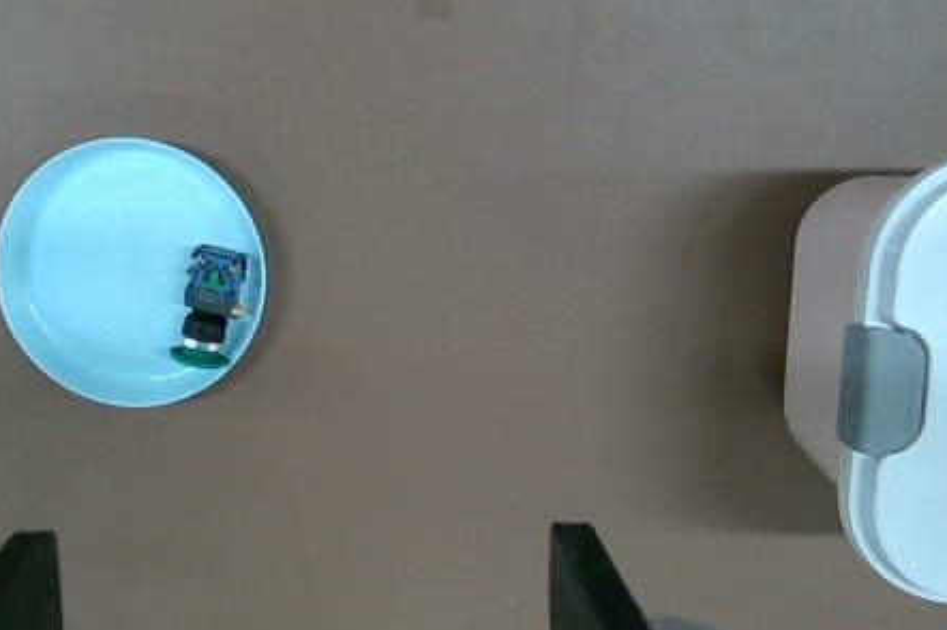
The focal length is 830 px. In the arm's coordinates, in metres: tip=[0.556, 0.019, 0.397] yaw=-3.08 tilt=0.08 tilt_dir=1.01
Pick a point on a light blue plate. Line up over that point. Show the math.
Light blue plate: pixel (101, 230)
Going straight down, the gripper lands at: (375, 228)
Offset right in the picture: about -0.187 m
Offset up in the picture: about 0.001 m
Picture right, in the arm's axes = (cos(yaw), sin(yaw)) = (cos(-3.08), sin(-3.08)) = (-0.998, -0.062)
Picture up, in the arm's axes = (-sin(yaw), cos(yaw)) = (0.062, -0.998)
Move = offset right * picture right + offset up * picture up = -0.187 * (-0.998, -0.062) + 0.001 * (0.062, -0.998) = (0.187, 0.011) m
Target = tip + move = (0.556, 0.019) + (0.187, 0.011) = (0.743, 0.030) m
Distance to move = sqrt(0.187^2 + 0.011^2) = 0.187 m
Lined up to begin with (within 0.02 m)? 0.187 >= 0.02, so no
